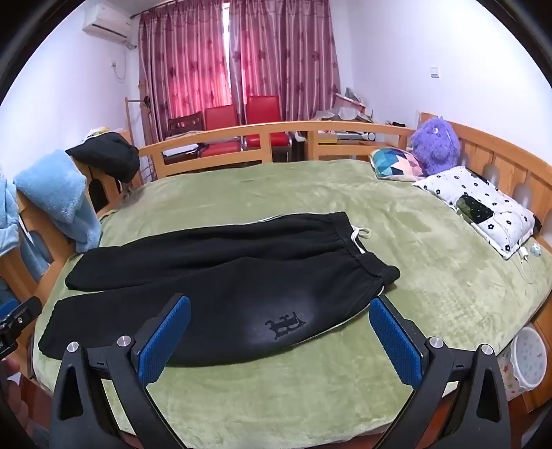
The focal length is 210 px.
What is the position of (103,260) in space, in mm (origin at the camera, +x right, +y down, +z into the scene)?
(-581, 83, 518)

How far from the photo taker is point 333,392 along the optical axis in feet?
0.837

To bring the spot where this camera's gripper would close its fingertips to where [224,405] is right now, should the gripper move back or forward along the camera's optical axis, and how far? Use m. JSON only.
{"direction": "forward", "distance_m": 0.112}

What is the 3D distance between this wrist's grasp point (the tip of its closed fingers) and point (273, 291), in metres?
0.308

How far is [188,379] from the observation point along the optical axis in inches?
10.79

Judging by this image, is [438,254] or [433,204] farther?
[433,204]

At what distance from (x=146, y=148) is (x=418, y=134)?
165.0cm

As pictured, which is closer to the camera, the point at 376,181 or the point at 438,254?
the point at 438,254

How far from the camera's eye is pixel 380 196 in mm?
805

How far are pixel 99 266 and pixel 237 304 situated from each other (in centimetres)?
51.0

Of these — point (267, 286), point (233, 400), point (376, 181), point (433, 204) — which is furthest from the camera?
point (376, 181)

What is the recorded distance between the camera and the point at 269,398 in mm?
255

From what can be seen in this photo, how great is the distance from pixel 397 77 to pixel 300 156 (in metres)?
1.235

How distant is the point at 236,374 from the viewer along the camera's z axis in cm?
29.0

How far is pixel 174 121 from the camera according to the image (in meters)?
1.945

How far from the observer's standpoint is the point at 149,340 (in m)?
0.068

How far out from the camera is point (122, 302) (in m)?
0.393

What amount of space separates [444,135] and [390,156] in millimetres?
398

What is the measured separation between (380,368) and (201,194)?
91.8 cm

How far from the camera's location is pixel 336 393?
0.253m

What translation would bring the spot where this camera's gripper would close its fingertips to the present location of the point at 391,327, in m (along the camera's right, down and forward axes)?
(0.051, 0.007, -0.046)

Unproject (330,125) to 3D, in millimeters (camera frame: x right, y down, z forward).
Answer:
(284, -621, 1063)

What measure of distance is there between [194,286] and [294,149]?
1.745 m

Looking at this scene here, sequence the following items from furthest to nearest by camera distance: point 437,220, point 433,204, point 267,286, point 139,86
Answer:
1. point 139,86
2. point 433,204
3. point 437,220
4. point 267,286

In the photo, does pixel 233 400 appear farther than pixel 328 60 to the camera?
No

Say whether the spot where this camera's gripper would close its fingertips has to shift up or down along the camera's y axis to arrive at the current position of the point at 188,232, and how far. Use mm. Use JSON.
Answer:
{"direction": "up", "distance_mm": 44}

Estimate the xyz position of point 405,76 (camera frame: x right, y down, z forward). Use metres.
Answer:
(1.032, -1.311, 1.156)
